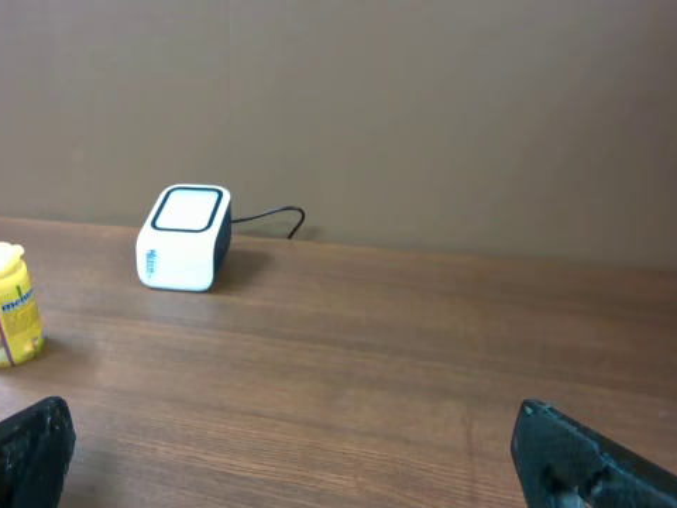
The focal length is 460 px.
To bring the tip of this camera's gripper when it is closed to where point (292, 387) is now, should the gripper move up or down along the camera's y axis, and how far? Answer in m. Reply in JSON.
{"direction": "down", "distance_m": 0.076}

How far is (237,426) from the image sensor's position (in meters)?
0.335

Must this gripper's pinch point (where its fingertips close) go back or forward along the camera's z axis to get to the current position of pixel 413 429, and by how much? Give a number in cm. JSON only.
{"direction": "forward", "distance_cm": 25.2}

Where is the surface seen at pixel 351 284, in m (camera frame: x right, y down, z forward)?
(0.014, 0.036, 0.544)

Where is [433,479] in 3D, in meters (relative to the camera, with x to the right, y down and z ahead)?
(0.062, 0.148, 0.308)

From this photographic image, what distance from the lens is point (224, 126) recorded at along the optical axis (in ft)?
1.990

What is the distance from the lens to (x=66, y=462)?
0.089 meters

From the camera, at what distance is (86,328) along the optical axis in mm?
431

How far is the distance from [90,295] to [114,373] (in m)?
0.151

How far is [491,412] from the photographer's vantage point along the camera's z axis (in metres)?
0.369

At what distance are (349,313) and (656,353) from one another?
28.9 centimetres

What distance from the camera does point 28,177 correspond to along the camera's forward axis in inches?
26.23

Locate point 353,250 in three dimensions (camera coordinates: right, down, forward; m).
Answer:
(0.018, -0.005, 0.631)

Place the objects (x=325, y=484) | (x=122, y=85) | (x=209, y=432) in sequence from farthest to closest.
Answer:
(x=122, y=85) > (x=209, y=432) > (x=325, y=484)

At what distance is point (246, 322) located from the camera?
1.508 feet

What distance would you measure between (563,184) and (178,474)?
0.544 metres

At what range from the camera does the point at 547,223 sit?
622mm

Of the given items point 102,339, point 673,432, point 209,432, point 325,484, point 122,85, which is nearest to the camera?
point 325,484

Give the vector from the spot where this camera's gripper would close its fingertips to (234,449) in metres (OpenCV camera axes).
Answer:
(-0.064, 0.103, 0.221)

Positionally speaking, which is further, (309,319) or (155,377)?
(309,319)

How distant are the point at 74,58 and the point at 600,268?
74.7 centimetres

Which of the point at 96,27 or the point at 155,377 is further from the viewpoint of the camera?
the point at 96,27

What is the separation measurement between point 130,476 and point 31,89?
582 millimetres

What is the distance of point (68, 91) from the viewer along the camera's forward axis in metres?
0.604

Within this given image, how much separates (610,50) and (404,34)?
22.4 centimetres

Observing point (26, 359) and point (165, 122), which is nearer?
point (26, 359)

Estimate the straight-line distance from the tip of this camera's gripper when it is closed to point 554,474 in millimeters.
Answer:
49
